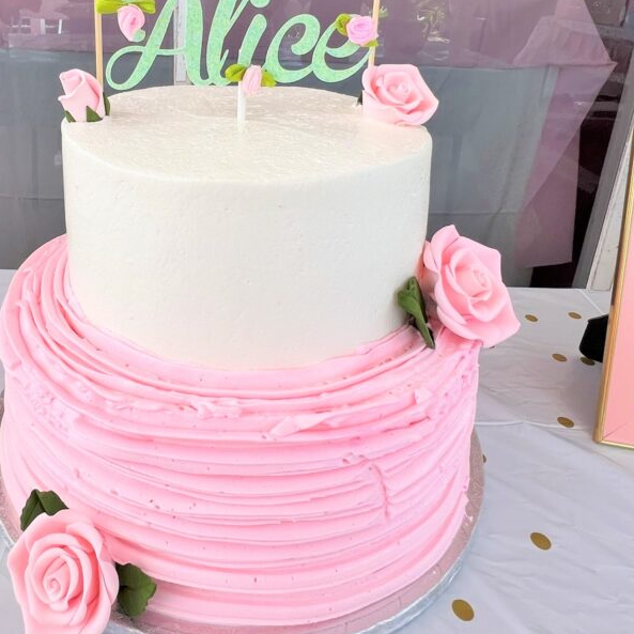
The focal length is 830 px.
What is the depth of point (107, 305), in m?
0.451
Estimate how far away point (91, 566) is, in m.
0.404
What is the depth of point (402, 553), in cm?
45.1
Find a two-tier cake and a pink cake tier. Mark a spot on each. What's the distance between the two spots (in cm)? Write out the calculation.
Two-tier cake: pixel (244, 362), depth ≈ 42.7 cm
Pink cake tier: pixel (238, 459), depth ≈ 39.5 cm
Offset in the image plane ≈ 4.0 cm
Depth offset = 42.7 − 39.5 = 3.2 cm
Straight-line distance = √(offset in the image plane² + depth offset²) = √(4.0² + 3.2²) = 5.1 cm
